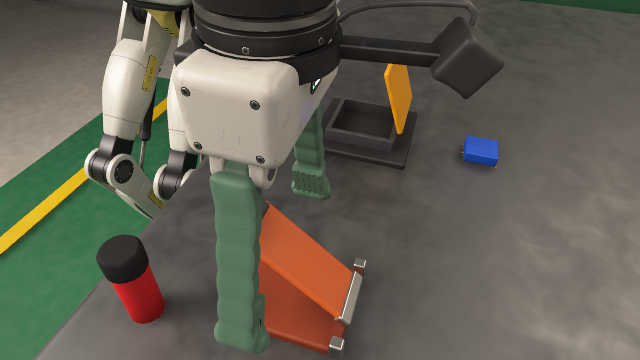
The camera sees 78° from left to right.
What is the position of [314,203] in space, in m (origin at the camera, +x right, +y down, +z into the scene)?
(-0.008, 0.033, 0.556)

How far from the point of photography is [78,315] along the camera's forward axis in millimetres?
422

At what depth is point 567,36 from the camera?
103.5 cm

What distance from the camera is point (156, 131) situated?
2061mm

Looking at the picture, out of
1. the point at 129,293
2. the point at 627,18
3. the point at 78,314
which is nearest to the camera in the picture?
the point at 129,293

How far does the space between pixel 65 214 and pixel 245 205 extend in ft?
5.73

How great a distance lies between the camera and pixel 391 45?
0.18 meters

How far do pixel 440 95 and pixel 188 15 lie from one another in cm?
65.4

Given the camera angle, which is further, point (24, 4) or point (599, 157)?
point (24, 4)

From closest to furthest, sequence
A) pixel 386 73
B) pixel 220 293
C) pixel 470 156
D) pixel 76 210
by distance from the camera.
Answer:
pixel 220 293, pixel 386 73, pixel 470 156, pixel 76 210

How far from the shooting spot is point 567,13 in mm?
1167

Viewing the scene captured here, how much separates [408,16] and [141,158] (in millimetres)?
872

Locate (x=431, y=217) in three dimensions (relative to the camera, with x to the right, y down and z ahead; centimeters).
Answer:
(15.1, 5.1, 54.1)

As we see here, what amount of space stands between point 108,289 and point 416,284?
13.73 inches

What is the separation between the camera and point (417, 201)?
22.20 inches

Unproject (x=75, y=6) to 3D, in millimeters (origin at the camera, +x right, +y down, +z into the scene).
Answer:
(-2083, -1478, 3396)

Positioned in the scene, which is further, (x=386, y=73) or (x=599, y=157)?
(x=599, y=157)

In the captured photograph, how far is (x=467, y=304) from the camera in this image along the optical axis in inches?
17.47

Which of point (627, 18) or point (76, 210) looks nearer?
point (627, 18)

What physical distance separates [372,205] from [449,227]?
0.11 meters

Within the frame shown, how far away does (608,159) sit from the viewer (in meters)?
0.65

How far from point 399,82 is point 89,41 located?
3024mm

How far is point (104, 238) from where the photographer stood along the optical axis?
1.53 m
